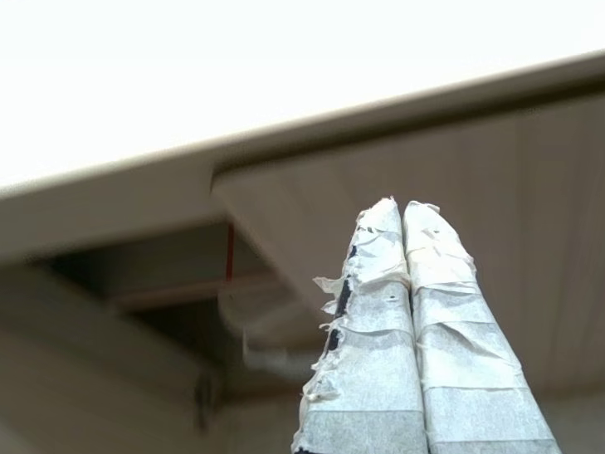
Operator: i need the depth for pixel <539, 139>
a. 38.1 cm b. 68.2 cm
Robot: a.
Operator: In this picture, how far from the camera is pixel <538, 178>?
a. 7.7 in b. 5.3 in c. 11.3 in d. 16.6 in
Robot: d.
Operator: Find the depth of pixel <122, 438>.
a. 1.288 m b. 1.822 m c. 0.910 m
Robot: c.
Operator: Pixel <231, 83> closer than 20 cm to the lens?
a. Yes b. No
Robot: b.
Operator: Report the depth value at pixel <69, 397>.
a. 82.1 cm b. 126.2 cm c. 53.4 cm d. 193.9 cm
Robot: a.
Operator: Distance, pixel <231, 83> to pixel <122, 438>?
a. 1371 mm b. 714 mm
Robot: b.
